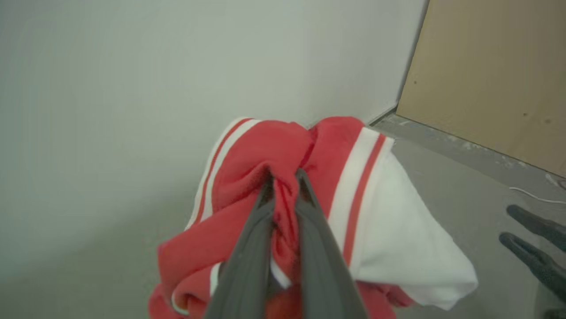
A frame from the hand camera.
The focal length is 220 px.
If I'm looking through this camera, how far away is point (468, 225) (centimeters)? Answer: 35.6 cm.
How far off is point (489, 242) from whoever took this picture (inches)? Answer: 13.1 in.
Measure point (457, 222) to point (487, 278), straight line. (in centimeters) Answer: 9.6 cm.
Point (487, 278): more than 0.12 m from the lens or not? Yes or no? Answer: Yes.
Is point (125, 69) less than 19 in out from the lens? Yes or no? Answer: Yes.
